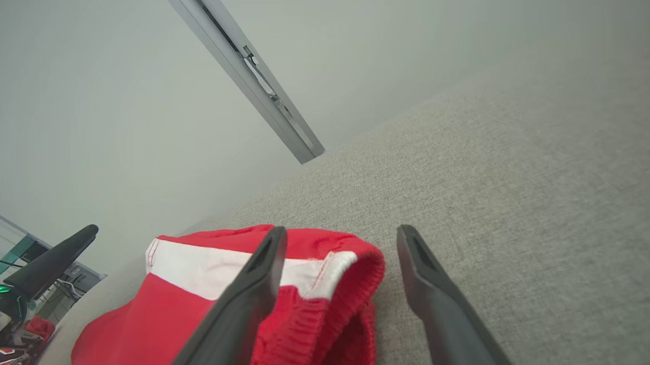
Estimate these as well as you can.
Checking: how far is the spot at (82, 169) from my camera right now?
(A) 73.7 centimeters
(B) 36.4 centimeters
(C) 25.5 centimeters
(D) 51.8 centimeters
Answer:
(A) 73.7 centimeters
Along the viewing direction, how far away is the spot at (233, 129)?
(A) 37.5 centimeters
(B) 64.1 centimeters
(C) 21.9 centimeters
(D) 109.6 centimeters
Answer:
(B) 64.1 centimeters
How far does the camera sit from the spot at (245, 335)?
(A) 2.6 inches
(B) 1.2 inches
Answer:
(A) 2.6 inches
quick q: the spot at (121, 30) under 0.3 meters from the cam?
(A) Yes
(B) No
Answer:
(B) No
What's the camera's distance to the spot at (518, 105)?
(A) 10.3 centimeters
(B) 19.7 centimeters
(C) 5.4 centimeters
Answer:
(B) 19.7 centimeters
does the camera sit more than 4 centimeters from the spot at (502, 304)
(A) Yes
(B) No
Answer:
(A) Yes
